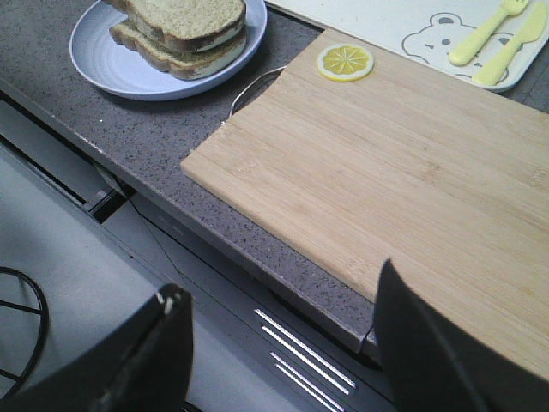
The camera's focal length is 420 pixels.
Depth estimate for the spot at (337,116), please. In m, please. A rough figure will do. approximately 0.40 meters
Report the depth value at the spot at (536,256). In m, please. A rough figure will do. approximately 0.31 meters
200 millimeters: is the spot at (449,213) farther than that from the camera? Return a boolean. true
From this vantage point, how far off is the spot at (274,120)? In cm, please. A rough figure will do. approximately 41 centimeters
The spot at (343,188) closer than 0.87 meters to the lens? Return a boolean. true
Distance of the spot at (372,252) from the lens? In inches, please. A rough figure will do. approximately 13 inches
